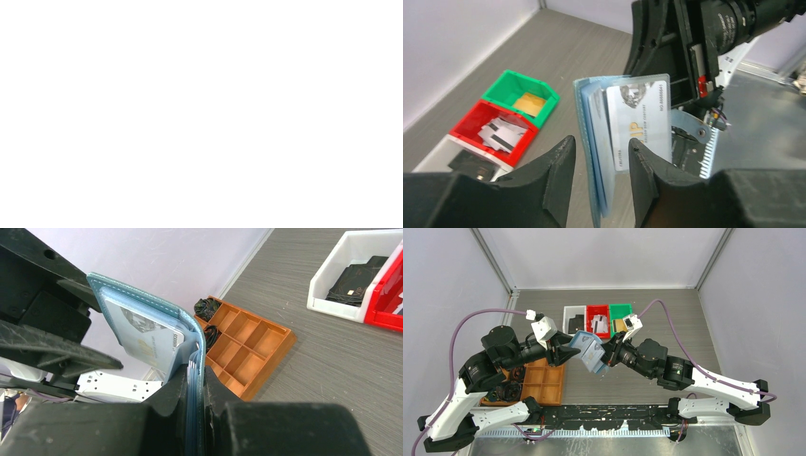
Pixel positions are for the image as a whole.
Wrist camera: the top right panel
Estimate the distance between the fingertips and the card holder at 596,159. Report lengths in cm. 1.6 cm.
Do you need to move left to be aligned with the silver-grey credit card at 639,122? Nope.
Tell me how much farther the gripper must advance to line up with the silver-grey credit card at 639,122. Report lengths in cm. 3.0 cm.
